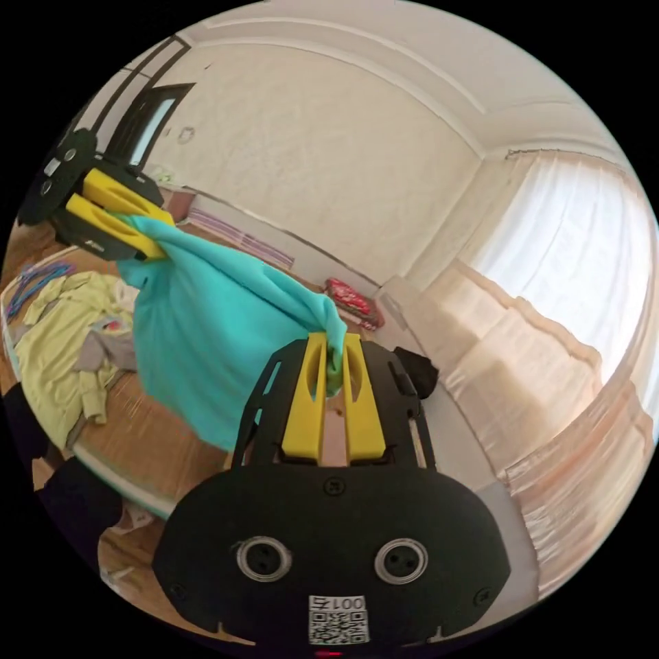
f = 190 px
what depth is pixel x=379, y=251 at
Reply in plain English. The z-distance from the camera to pixel x=379, y=251 is 2.05 meters.
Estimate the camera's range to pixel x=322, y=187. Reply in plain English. Pixel x=322, y=187 has a depth from the camera of 1.64 meters.
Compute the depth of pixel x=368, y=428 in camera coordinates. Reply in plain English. Pixel x=368, y=428 lies at roughly 0.06 meters from the camera.
